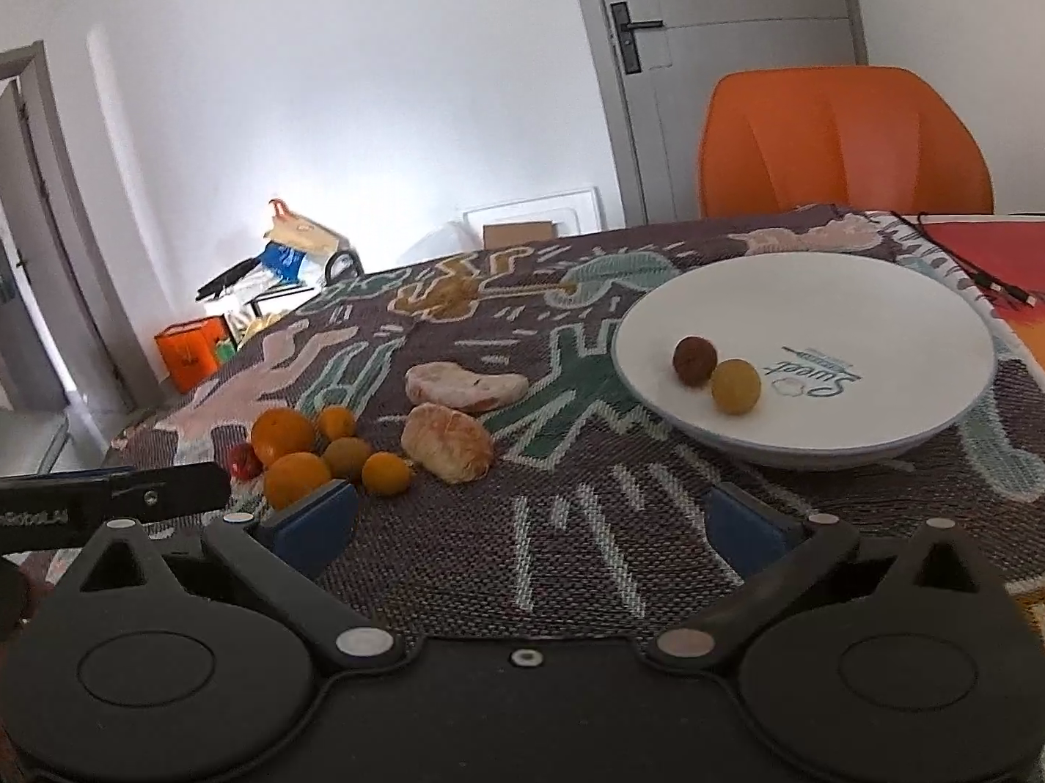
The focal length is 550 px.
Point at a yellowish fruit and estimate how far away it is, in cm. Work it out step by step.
Pixel: (733, 380)
Endpoints: (736, 359), (736, 415)
Size in pixels = 415 − 359 = 56 px
Physical size ≈ 2.7 cm
Depth = focal length × physical size / size in pixels = 550 × 2.7 / 56 = 26.5 cm
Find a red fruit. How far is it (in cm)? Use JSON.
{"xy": [245, 466], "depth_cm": 30.6}
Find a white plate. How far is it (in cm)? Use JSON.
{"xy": [868, 357], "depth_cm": 26.5}
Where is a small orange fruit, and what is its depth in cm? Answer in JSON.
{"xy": [293, 476], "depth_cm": 25.9}
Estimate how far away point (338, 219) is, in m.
1.96
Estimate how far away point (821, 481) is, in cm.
20.5
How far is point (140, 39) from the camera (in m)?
1.68
